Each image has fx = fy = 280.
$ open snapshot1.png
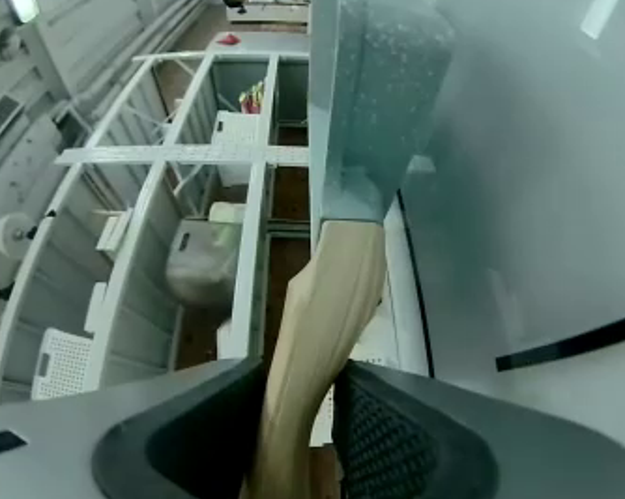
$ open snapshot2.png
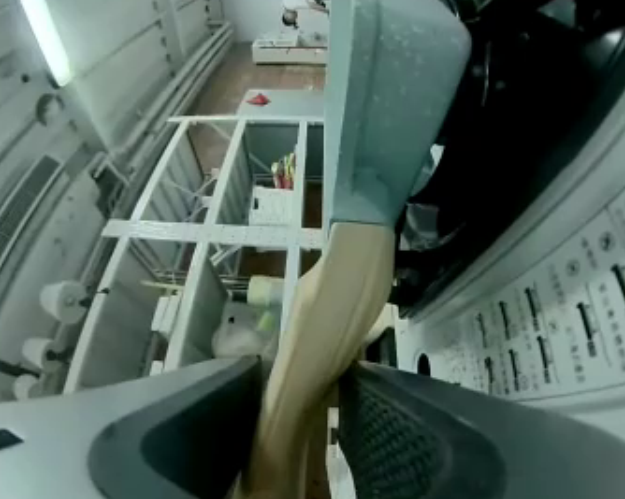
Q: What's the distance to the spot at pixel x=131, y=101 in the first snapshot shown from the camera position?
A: 1.34m
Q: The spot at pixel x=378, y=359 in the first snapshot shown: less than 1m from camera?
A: yes
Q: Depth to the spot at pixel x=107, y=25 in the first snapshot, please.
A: 1.96m
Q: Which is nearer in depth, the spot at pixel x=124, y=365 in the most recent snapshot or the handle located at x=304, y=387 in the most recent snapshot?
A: the handle located at x=304, y=387 in the most recent snapshot
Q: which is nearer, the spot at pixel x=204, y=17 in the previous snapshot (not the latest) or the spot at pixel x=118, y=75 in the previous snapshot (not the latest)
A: the spot at pixel x=118, y=75 in the previous snapshot (not the latest)
